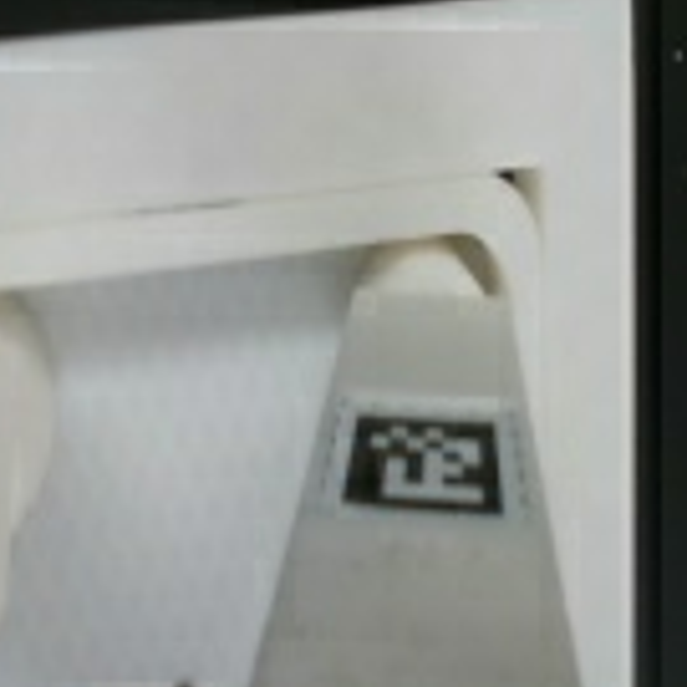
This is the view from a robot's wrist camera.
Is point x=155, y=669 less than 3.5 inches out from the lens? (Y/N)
N.
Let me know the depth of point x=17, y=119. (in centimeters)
About 17.0 centimeters.
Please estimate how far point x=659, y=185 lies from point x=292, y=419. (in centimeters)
About 10.0 centimeters.
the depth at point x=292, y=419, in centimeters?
About 20.4 centimeters.
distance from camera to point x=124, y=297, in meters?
About 0.199 meters.
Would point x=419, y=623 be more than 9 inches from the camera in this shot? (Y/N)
N.
